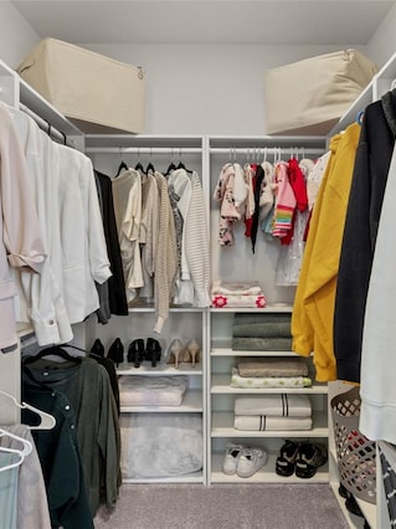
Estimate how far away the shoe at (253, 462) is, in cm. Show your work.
Edge pixels: (236, 462), (267, 462)
Real span parallel to the image plane ~ 17.5 cm
Apparent span = 267 - 236 = 31 px
Focal length ~ 410 px
Depth = focal length * real span / apparent span = 410 * 17.5 / 31 = 231.5 cm
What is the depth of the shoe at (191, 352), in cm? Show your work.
Edge pixels: (192, 338), (192, 367)
Real span parallel to the image plane ~ 17.3 cm
Apparent span = 367 - 338 = 29 px
Depth = focal length * real span / apparent span = 410 * 17.3 / 29 = 244.6 cm
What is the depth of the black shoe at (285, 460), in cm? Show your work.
Edge pixels: (289, 439), (283, 477)
Real span parallel to the image plane ~ 21.9 cm
Apparent span = sqrt((289 - 283)**2 + (477 - 439)**2) = 38 px
Depth = focal length * real span / apparent span = 410 * 21.9 / 38 = 236.3 cm
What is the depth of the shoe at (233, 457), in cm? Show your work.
Edge pixels: (236, 444), (226, 474)
Real span parallel to the image plane ~ 18.8 cm
Apparent span = sqrt((236 - 226)**2 + (474 - 444)**2) = 32 px
Depth = focal length * real span / apparent span = 410 * 18.8 / 32 = 240.9 cm
